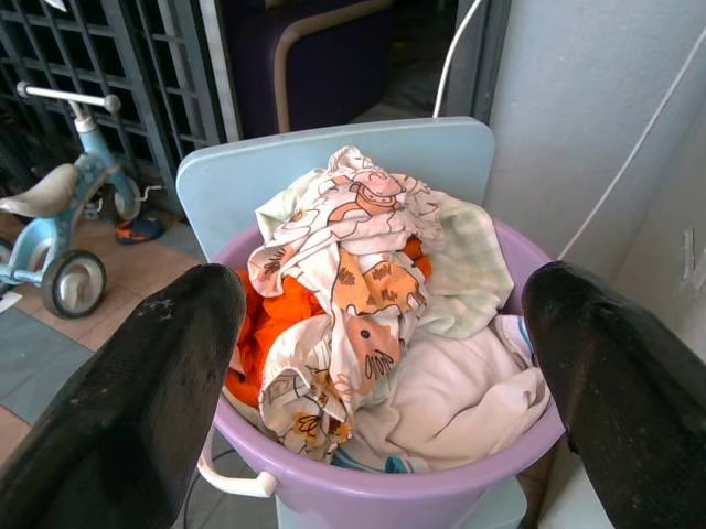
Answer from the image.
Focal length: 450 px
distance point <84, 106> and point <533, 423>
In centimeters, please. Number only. 146.4
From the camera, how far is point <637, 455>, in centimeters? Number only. 6.6
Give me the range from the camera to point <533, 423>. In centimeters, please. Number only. 34.3
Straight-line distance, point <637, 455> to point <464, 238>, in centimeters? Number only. 43.5
